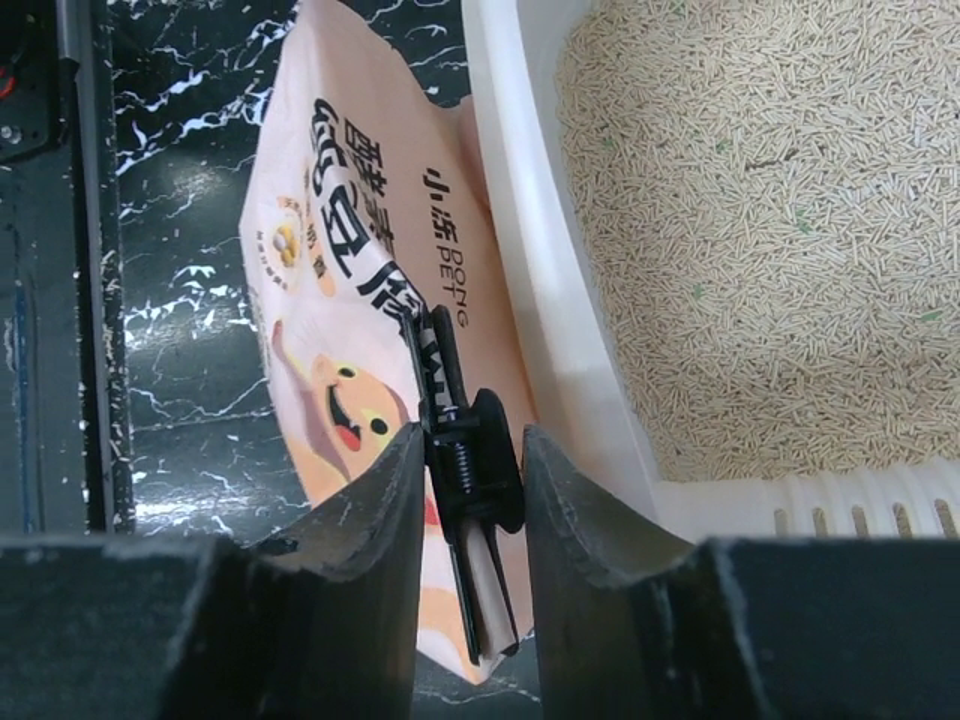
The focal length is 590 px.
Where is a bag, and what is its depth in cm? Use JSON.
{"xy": [365, 221], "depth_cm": 18.5}
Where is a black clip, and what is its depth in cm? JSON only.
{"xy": [471, 458], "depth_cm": 15.1}
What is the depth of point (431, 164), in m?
0.23
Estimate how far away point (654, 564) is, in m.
0.07
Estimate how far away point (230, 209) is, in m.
0.40
